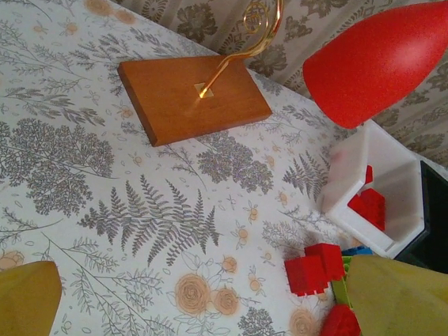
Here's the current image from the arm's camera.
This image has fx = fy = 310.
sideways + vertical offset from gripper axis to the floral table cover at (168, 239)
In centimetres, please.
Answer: 3.4 to the left, 15.3 down
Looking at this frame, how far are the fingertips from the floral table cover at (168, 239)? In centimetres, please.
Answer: 25.1
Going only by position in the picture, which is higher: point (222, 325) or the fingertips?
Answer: The fingertips.
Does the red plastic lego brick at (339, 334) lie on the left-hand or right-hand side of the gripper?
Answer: right
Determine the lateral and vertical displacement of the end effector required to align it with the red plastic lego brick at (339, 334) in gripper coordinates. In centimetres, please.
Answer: 16.3 to the right, 26.4 down
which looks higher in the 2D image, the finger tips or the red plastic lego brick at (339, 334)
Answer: The finger tips.
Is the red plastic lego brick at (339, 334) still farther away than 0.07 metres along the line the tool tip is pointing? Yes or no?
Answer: Yes.
